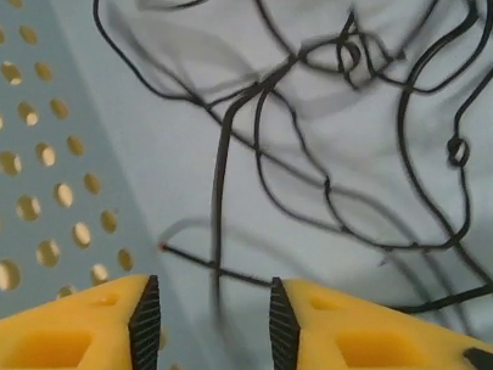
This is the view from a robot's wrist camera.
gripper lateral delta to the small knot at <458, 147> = Right 7.5 cm.
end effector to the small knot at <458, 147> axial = 6.2 cm.
